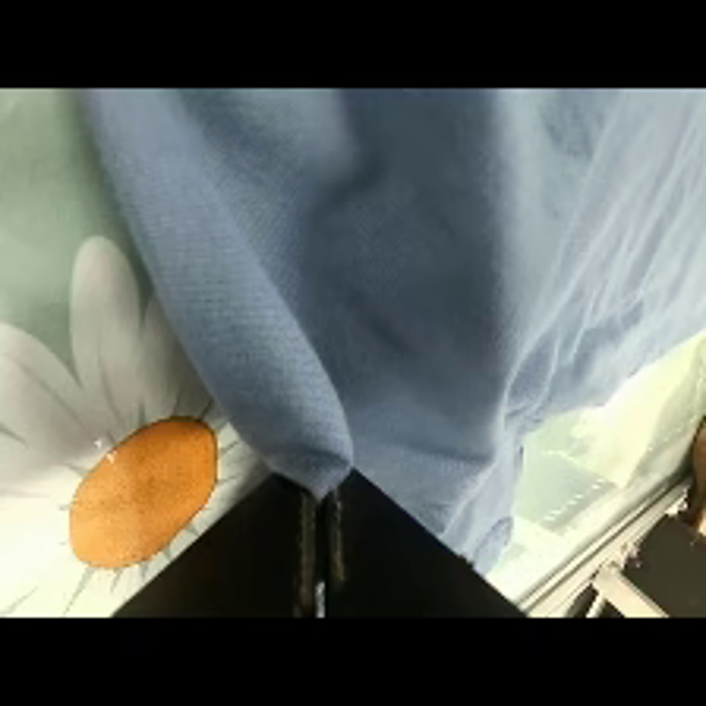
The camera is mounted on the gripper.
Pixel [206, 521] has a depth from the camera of 7.2 in.
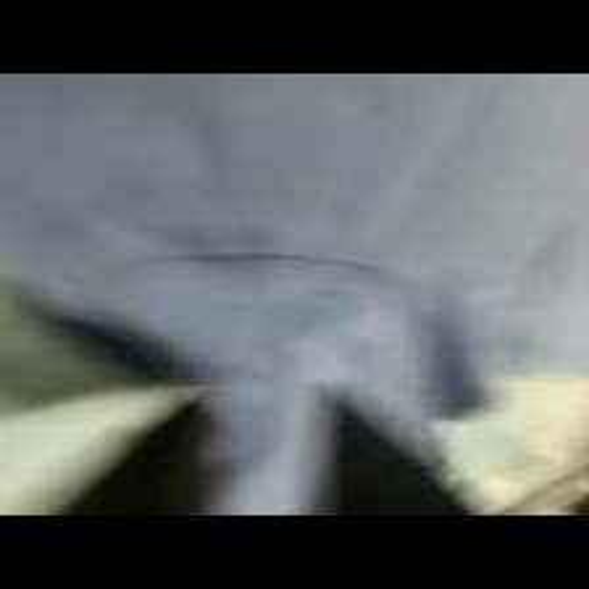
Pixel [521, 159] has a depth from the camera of 8.3 in.
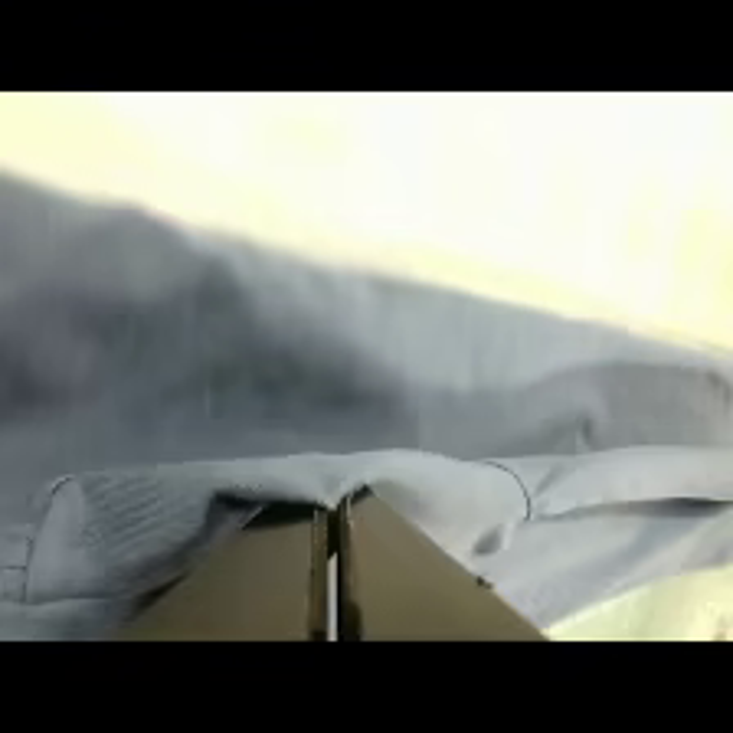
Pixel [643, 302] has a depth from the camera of 16.2 in.
